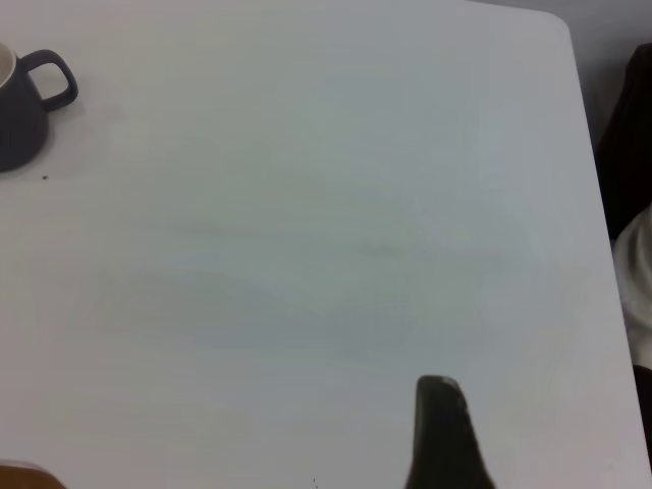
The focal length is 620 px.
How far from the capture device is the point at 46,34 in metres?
0.661

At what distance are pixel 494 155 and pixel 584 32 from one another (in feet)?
1.468

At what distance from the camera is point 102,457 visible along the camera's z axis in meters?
0.449

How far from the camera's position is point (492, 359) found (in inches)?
20.13

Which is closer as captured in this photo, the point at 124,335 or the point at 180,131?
the point at 124,335

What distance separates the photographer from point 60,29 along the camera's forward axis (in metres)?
0.667

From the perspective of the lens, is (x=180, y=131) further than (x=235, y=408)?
Yes

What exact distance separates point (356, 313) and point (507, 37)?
0.400 metres

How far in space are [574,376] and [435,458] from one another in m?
0.462

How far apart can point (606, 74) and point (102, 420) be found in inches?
36.51

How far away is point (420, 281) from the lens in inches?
21.39

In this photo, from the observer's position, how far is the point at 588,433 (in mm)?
486

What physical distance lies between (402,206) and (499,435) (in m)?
0.220

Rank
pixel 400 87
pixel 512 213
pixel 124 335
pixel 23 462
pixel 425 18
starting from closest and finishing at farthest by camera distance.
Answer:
pixel 23 462 < pixel 124 335 < pixel 512 213 < pixel 400 87 < pixel 425 18

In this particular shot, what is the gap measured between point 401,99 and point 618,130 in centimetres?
50.8

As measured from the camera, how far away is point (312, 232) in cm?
56.0

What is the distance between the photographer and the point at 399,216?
22.72 inches

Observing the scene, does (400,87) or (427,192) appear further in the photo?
(400,87)

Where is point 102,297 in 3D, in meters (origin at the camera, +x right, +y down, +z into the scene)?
(-0.179, 0.040, 0.512)

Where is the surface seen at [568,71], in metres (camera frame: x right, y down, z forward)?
(0.275, -0.198, 0.694)

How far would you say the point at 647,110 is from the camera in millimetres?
928

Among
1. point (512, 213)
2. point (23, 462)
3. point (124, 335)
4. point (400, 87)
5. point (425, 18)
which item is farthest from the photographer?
point (425, 18)

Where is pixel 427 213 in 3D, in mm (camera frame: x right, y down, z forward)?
(100, -34, 582)
